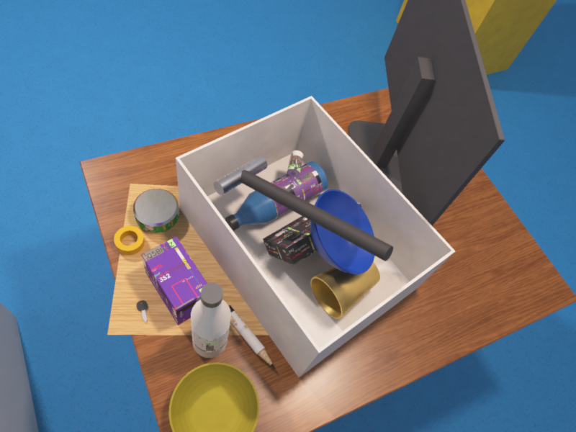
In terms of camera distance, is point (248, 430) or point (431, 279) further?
point (431, 279)

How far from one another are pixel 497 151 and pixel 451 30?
145.7 cm

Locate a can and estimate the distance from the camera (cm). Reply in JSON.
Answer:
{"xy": [156, 210], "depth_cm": 90.7}

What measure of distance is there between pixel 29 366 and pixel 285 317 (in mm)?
1036

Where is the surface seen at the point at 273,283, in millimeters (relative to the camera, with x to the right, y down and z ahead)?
(-28, 128, 903)

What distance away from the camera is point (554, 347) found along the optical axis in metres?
1.671

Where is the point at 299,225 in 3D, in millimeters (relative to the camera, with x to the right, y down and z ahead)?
(22, 17, 920)

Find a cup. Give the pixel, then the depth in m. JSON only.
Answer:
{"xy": [342, 289], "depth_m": 0.827}

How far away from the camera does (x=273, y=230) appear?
960mm

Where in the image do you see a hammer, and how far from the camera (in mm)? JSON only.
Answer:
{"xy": [301, 207], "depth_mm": 775}

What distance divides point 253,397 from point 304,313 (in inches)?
7.10

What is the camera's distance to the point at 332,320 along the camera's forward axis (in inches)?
34.79

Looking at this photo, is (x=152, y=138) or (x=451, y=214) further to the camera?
(x=152, y=138)

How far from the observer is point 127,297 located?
33.50 inches

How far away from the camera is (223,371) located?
791 mm

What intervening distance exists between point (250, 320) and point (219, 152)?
12.27 inches

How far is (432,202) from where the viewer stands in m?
0.820

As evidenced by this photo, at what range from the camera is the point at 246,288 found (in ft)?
2.725

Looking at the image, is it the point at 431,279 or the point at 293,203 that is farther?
the point at 431,279

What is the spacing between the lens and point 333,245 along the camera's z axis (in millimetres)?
861
